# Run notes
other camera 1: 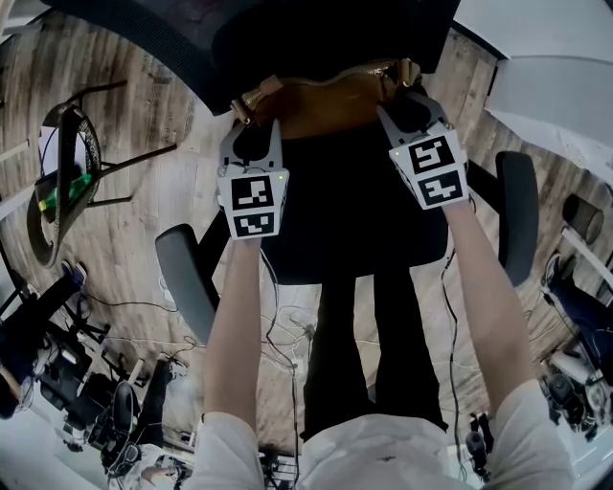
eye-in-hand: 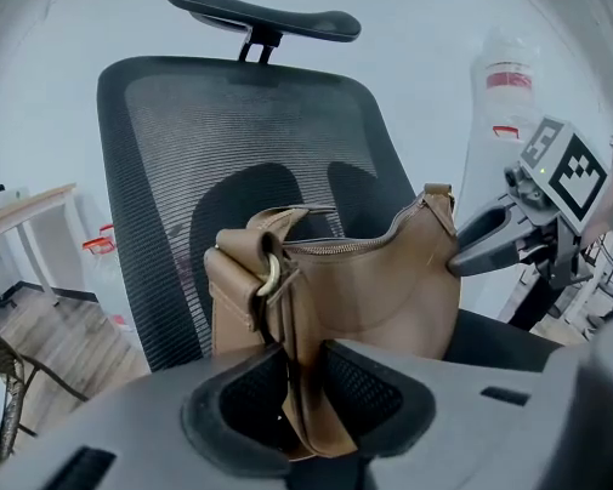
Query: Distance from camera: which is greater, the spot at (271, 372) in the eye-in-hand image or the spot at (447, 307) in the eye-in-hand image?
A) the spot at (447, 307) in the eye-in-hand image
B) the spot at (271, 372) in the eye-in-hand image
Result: A)
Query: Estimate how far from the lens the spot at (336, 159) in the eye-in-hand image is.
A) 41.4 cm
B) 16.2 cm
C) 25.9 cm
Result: C)
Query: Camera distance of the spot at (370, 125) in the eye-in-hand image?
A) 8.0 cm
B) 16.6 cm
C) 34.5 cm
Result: C)
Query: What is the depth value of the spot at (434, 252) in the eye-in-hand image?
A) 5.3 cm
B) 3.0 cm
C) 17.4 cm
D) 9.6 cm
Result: C)
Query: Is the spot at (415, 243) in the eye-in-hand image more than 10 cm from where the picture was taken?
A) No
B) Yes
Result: B)
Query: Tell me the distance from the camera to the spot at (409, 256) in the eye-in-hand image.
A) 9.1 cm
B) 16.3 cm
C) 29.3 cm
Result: B)
